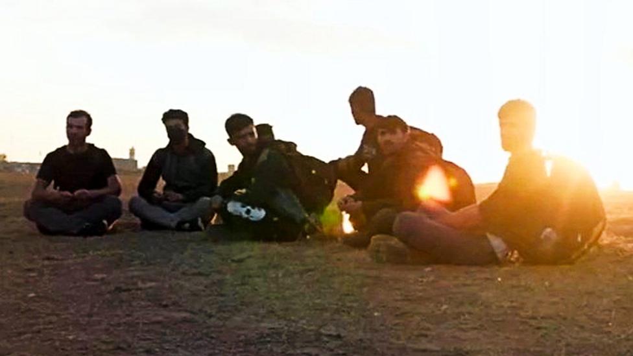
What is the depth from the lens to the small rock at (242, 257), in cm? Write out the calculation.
Opposite edges: (231, 262), (252, 254)
True size across the line of sight ≈ 17.5 cm
Apparent size = √((252 − 231)² + (262 − 254)²) = 22 px
Focal length ≈ 990 px
Depth = focal length × true size ÷ apparent size = 990 × 17.5 ÷ 22 = 787.5 cm
